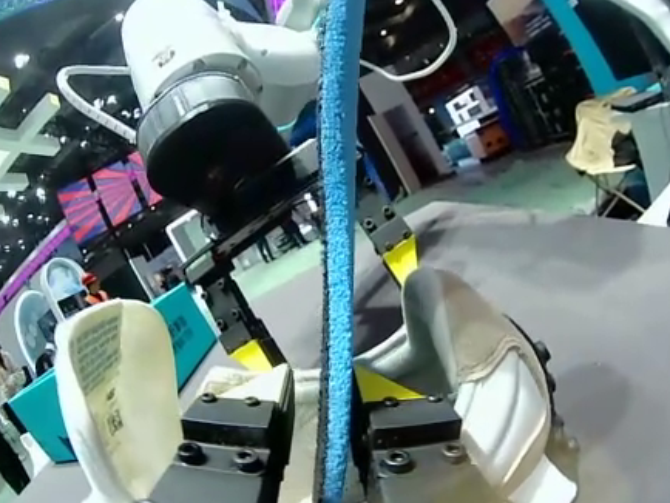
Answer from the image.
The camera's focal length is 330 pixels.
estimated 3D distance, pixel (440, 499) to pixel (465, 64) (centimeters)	607.1
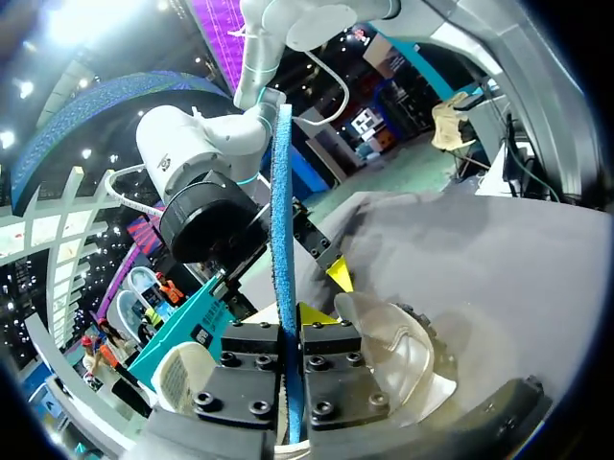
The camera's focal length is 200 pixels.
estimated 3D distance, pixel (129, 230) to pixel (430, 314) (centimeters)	759.3
